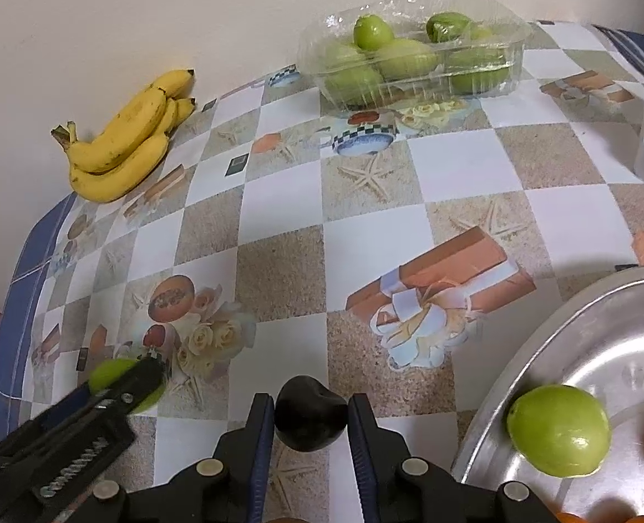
<question>Distance of the round metal tray at (520, 372) relative to the surface at (531, 294)?</question>
<answer>2.3in</answer>
<question>What's the depth of the surface at (267, 75) in this frame?</question>
<answer>14.9in</answer>
<question>Which object lies further away from the lens, the table at (364, 201) or the round metal tray at (520, 372)?</question>
<answer>The table</answer>
<question>Tell me the depth offset from the surface at (576, 430) to the surface at (249, 262).</question>
<answer>5.7in</answer>
<question>Estimate depth: the surface at (409, 137).</question>
<answer>9.3in</answer>
<question>what depth is the surface at (562, 346) at</question>
<answer>4.6in</answer>
<question>Report the depth value at the surface at (531, 294).</question>
<answer>6.1in</answer>
